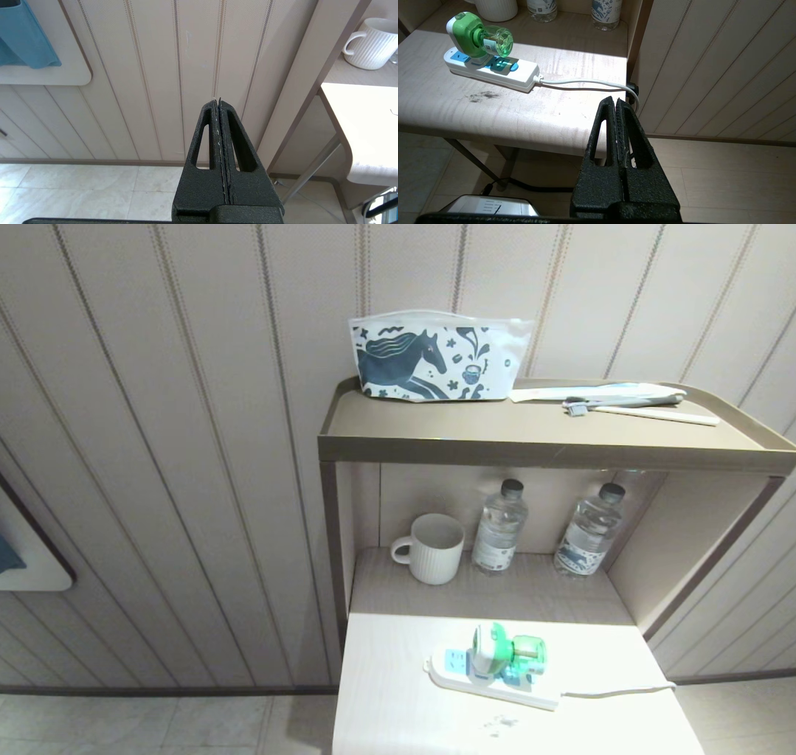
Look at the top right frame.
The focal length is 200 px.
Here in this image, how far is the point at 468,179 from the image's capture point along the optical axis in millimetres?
1042

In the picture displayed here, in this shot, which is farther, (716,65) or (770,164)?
(770,164)

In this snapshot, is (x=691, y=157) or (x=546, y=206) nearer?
(x=546, y=206)

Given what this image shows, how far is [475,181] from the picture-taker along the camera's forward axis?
1.042 metres

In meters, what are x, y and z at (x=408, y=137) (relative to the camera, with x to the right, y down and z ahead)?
(-1.071, 0.135, 1.136)

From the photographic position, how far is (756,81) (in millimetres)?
772

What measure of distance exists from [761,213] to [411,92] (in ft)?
5.095

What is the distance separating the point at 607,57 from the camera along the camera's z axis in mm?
447

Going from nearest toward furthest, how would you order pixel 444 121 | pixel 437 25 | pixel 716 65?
pixel 444 121 < pixel 437 25 < pixel 716 65

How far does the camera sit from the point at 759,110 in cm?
93.6

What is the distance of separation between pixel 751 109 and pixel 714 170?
460 mm

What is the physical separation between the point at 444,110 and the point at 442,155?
3.214 ft

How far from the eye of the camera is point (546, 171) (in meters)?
1.128

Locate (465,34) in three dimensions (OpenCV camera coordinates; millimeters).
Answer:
(-182, -109, 276)

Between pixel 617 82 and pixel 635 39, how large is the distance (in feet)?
0.297

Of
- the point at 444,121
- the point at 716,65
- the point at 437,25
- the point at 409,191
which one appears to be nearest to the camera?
the point at 444,121

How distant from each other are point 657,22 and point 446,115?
56.2cm

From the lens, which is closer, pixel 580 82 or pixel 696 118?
pixel 580 82

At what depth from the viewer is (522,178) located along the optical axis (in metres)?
1.100

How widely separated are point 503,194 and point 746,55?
4.050 feet

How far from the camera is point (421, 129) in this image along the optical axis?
1.164 feet

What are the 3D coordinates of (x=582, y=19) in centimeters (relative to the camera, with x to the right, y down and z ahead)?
(-3.9, -24.1, 51.4)

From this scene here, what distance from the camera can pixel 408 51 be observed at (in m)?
0.416
